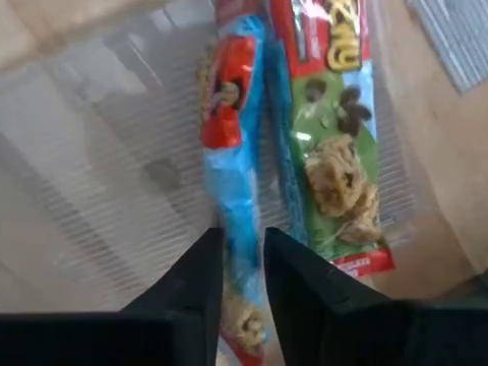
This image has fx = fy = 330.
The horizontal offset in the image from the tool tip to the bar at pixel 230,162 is 5 mm to the left.
